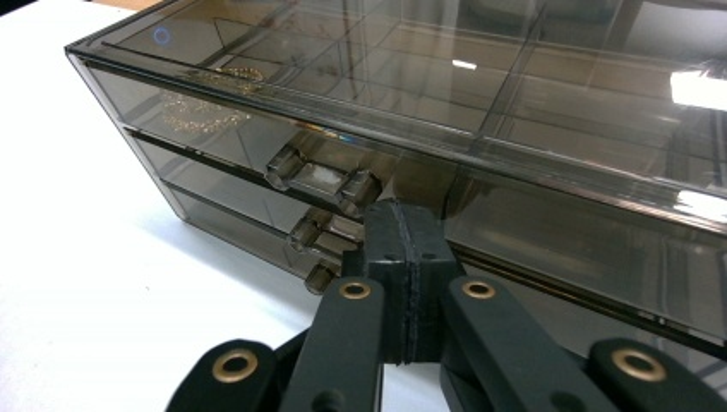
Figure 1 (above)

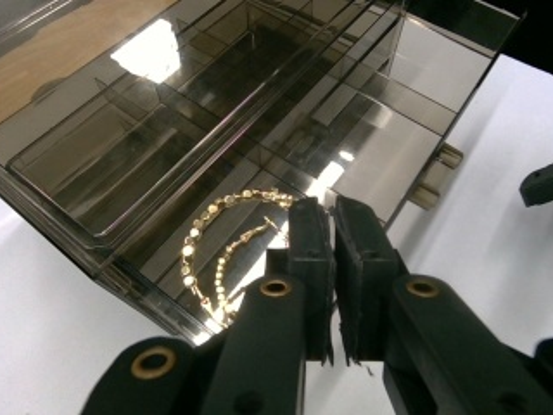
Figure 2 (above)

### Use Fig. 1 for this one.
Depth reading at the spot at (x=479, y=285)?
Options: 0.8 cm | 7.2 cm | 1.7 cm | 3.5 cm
7.2 cm

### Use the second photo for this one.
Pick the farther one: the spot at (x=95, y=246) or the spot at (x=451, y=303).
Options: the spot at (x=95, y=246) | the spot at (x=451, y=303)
the spot at (x=95, y=246)

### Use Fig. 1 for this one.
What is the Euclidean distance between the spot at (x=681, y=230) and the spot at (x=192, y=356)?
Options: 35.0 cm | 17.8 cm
17.8 cm

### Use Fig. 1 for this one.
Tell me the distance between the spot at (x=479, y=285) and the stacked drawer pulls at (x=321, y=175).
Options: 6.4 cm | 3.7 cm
6.4 cm

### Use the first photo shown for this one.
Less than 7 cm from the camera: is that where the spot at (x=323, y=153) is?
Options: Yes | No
No

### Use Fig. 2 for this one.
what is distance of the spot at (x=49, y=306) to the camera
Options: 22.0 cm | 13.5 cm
22.0 cm

